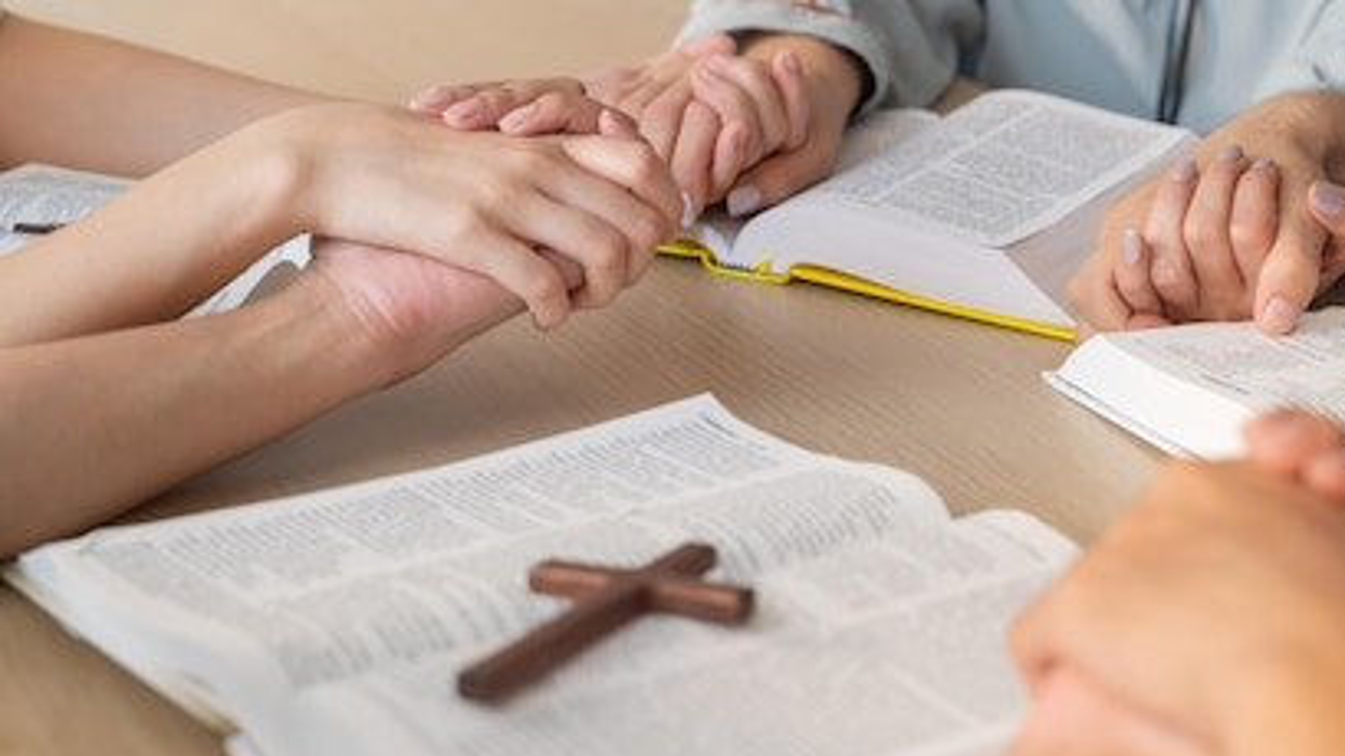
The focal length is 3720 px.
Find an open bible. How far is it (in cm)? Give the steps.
Position in the image: (955, 208)
Endpoints: (672, 254), (1192, 142)
Size in pixels = √((1192 - 672)² + (254 - 142)²) = 532 px
True size ≈ 23.1 cm
Distance = focal length · true size / size in pixels = 3720 · 23.1 / 532 = 161.5 cm
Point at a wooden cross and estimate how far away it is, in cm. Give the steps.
Position in the image: (603, 613)
Endpoints: (458, 675), (711, 567)
Size in pixels = √((711 - 458)² + (675 - 567)²) = 275 px
True size ≈ 8.6 cm
Distance = focal length · true size / size in pixels = 3720 · 8.6 / 275 = 116.3 cm
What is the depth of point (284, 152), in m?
1.411
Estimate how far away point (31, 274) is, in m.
1.412
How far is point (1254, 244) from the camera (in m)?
1.493
